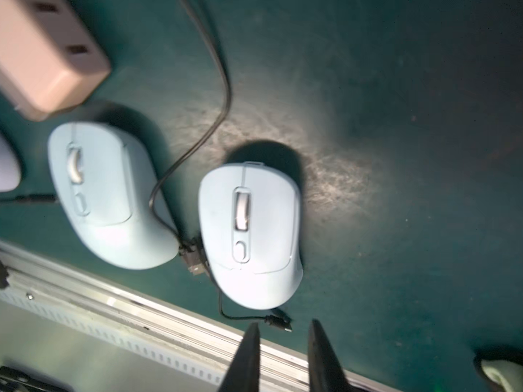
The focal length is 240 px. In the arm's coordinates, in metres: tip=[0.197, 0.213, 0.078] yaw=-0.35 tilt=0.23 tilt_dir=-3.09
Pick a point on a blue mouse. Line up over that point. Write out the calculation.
Blue mouse: at (251, 237)
Where the gripper would land: (311, 225)
Error right in the image ≈ -0.028 m
Error up in the image ≈ 0.011 m, ignoring height (the point only appears below the landing spot because of the viewpoint)
Image right, in the arm's axes = (cos(yaw), sin(yaw)) = (cos(-0.35), sin(-0.35)) = (0.939, -0.343)
Image up, in the arm's axes = (-sin(yaw), cos(yaw)) = (0.343, 0.939)
Move = error right · image right + error up · image up = -0.028 · (0.939, -0.343) + 0.011 · (0.343, 0.939) = (-0.023, 0.020) m
Target = tip + move = (0.197, 0.213) + (-0.023, 0.020) = (0.174, 0.233) m
Distance to move = √((-0.023)² + 0.020²) = 0.030 m
Lined up before the move (within 0.02 m)? 0.030 ≥ 0.02, so no
